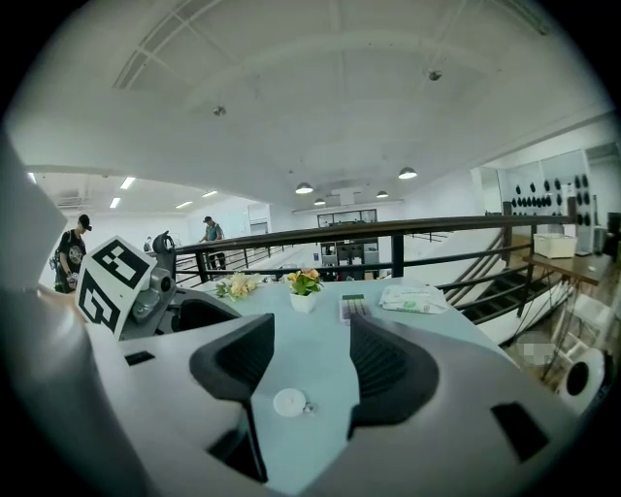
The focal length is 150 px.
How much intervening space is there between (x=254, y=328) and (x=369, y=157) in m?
5.095

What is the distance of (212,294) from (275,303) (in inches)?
14.35

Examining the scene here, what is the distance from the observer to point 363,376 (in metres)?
0.072

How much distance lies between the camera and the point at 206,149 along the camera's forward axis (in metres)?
2.219

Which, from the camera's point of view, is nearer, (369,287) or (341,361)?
(341,361)

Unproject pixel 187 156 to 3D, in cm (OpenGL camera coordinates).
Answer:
(-228.5, 165.4, -198.8)

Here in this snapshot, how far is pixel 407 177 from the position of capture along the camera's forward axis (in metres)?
3.512

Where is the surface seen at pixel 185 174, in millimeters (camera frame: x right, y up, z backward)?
(-2482, 1421, -2210)

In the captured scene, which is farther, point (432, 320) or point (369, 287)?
point (369, 287)

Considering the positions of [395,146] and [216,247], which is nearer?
[216,247]

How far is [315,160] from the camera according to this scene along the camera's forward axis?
4249 millimetres

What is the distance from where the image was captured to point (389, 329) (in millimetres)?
68

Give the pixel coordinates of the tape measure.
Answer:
(288, 401)

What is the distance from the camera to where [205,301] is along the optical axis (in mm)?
169

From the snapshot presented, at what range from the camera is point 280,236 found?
32.49 inches

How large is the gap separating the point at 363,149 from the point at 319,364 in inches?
191.58

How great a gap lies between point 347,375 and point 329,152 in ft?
15.806

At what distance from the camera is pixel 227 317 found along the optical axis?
179 mm
